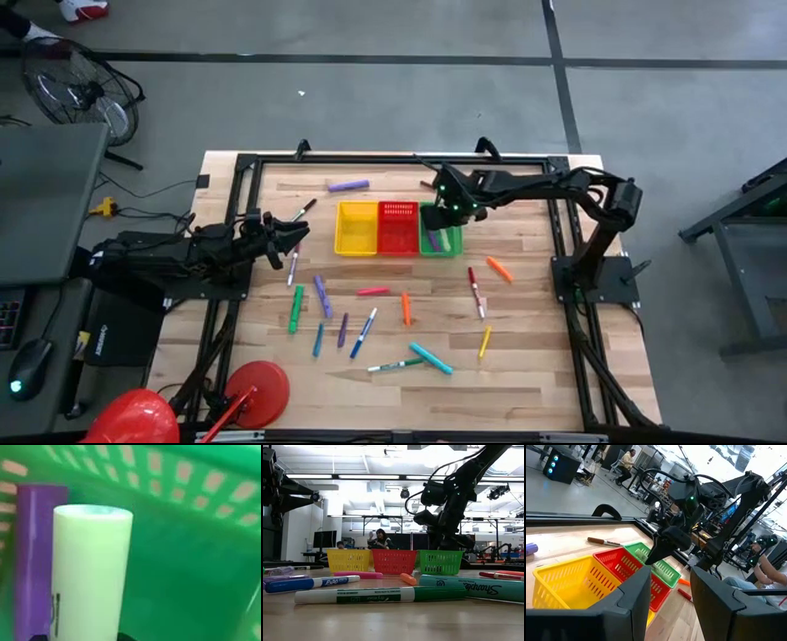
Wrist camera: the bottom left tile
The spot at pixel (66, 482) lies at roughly 5 inches from the camera.
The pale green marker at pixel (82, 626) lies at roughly 3 inches from the camera.
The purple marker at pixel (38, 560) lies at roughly 5 inches from the camera.
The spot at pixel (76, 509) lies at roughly 3 inches from the camera.
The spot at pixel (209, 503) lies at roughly 4 inches from the camera.
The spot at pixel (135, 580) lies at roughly 5 inches from the camera.
